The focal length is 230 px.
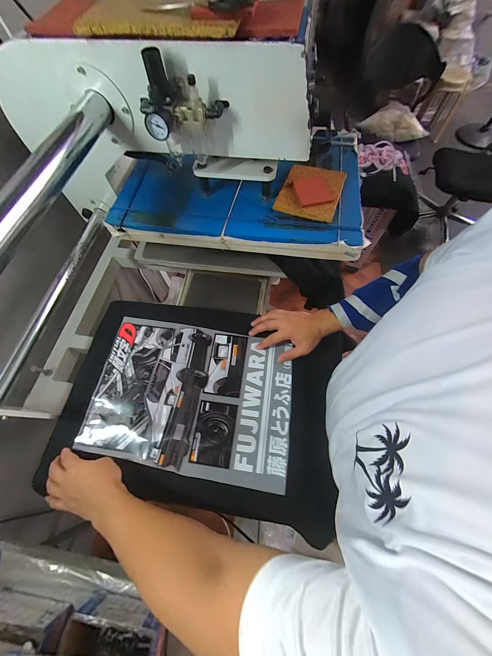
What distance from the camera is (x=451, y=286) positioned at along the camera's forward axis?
0.218 meters

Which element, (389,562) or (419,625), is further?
(389,562)

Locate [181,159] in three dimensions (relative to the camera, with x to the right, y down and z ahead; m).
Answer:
(-0.136, -0.352, 0.490)

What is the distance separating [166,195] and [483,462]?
698 mm

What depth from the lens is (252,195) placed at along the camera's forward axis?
0.559m

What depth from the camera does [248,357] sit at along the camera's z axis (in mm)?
533

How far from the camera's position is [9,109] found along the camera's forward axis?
1.590 ft

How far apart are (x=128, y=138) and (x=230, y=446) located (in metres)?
0.676

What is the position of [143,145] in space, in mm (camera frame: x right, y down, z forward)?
(-225, -400, 514)

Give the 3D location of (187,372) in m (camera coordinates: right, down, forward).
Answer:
(-0.131, 0.100, 0.523)

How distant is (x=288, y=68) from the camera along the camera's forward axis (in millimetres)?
372

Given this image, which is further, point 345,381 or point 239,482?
point 239,482

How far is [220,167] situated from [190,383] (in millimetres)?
480

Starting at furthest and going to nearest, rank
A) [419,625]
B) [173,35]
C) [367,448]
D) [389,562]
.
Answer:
1. [173,35]
2. [367,448]
3. [389,562]
4. [419,625]

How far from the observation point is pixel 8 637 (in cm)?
40.5

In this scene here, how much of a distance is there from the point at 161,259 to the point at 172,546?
637mm

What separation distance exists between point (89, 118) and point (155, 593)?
759 millimetres

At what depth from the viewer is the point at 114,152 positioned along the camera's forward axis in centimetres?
53.5

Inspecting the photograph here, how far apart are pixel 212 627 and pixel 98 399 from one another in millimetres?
434

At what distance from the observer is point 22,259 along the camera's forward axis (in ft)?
2.172

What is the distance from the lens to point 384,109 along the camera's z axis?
4.632 feet

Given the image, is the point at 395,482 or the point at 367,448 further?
the point at 367,448

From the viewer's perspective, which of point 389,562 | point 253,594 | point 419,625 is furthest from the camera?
point 253,594
